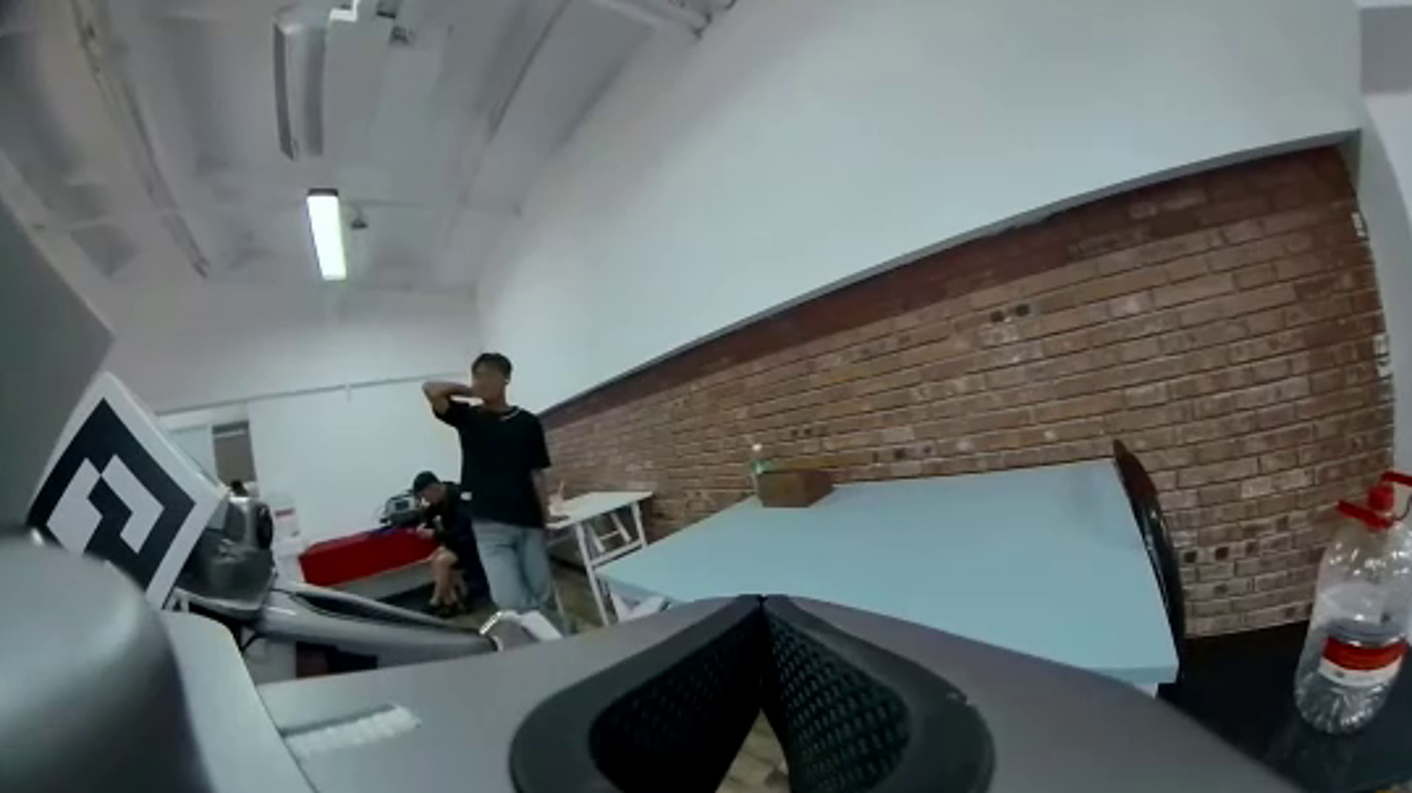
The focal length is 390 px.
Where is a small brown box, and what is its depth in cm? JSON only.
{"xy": [784, 485], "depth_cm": 120.3}
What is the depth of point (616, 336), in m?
1.90
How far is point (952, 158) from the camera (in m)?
0.86
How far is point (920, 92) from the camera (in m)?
0.86
